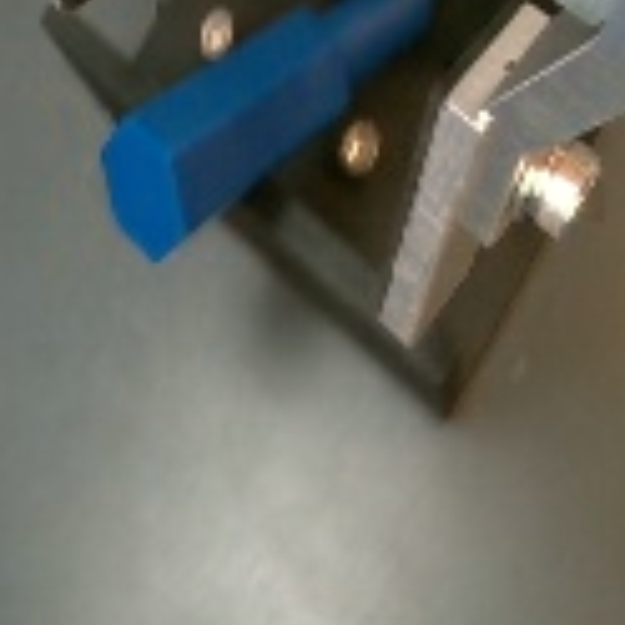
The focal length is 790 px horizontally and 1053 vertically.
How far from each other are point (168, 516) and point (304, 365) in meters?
0.05

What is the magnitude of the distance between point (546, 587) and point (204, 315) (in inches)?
3.99

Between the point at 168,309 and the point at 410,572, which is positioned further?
the point at 168,309

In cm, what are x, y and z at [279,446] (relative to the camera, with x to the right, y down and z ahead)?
(-0.9, 2.7, 21.5)

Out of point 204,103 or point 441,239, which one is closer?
point 441,239

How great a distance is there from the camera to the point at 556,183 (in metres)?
0.12

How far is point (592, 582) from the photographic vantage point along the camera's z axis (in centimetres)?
19.8

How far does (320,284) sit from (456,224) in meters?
0.06

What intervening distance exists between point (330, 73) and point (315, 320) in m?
0.06

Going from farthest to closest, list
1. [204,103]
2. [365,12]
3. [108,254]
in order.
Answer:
[108,254] → [365,12] → [204,103]

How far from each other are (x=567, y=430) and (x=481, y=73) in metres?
0.11

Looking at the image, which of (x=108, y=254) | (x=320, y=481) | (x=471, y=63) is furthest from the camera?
(x=108, y=254)

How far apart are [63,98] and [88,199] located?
1.14 inches

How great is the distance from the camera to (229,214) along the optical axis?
0.23 meters

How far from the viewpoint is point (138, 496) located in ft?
0.71

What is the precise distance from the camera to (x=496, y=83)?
111 mm

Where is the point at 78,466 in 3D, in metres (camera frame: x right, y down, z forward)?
(-0.068, 0.033, 0.222)

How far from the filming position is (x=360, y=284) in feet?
0.55

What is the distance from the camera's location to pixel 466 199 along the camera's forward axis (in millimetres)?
119

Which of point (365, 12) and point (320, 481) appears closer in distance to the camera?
point (365, 12)

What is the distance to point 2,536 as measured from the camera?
221 millimetres

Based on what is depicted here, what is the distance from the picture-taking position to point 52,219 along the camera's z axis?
23.8 cm

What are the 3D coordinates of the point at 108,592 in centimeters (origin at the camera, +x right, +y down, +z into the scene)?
(-5.6, 5.8, 21.4)
